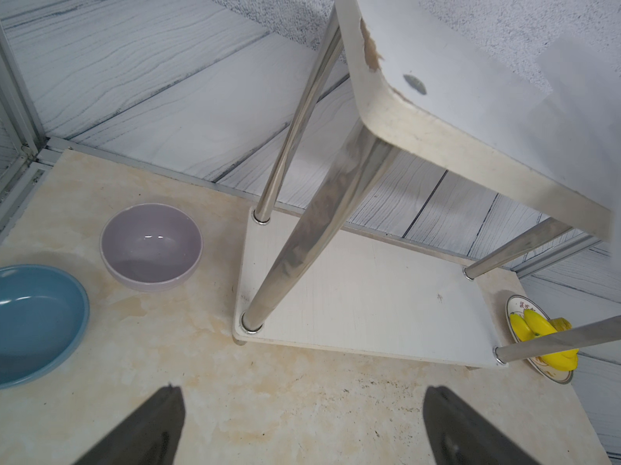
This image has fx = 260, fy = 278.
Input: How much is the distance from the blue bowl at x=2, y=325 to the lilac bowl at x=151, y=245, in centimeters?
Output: 15.9
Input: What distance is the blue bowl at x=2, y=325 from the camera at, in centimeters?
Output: 24.9
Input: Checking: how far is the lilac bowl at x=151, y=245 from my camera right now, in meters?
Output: 0.349
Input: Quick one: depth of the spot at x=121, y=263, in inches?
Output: 12.3
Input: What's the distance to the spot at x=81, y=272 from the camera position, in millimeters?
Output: 311
